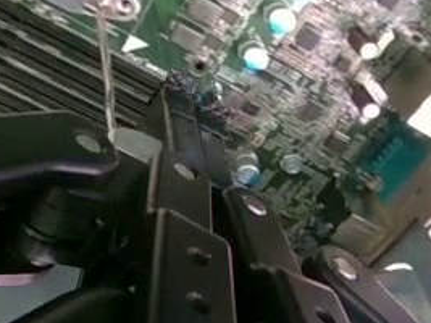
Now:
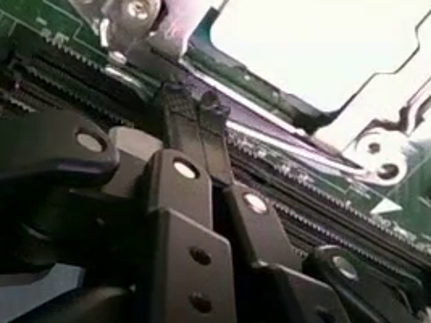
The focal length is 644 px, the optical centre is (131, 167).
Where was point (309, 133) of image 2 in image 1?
out of view
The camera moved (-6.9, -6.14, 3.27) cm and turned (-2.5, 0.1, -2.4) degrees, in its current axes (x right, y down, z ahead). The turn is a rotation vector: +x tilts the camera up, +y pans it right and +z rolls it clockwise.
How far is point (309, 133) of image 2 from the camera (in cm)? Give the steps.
Same point in image 1: out of view, so can't triangulate
Depth by eye ≈ 16.2 cm
